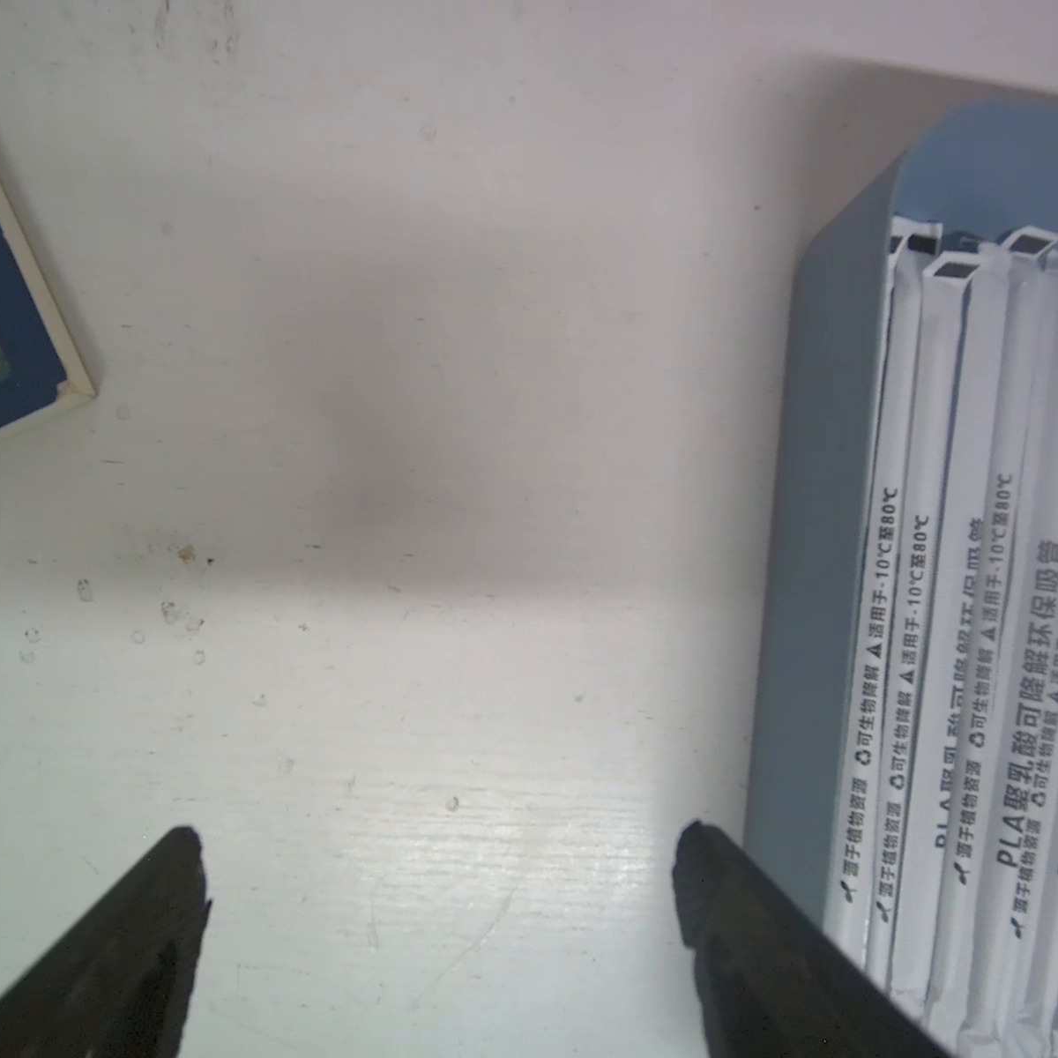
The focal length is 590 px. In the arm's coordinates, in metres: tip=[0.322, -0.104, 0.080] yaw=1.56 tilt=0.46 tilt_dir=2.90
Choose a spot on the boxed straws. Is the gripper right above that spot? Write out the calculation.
Boxed straws: at (1048, 594)
Where the gripper would land: (430, 707)
Offset right in the image: about 0.185 m
Offset up in the image: about 0.027 m
Image right, in the arm's axes = (cos(yaw), sin(yaw)) = (cos(1.56), sin(1.56)) = (0.011, 1.000)
Image up, in the arm's axes = (-sin(yaw), cos(yaw)) = (-1.000, 0.011)
Move = offset right * image right + offset up * image up = 0.185 * (0.011, 1.000) + 0.027 * (-1.000, 0.011) = (-0.025, 0.185) m
Target = tip + move = (0.322, -0.104) + (-0.025, 0.185) = (0.297, 0.081) m
Distance to move = sqrt((-0.025)^2 + 0.185^2) = 0.187 m
Lined up (within 0.02 m)? 0.187 >= 0.02, so no
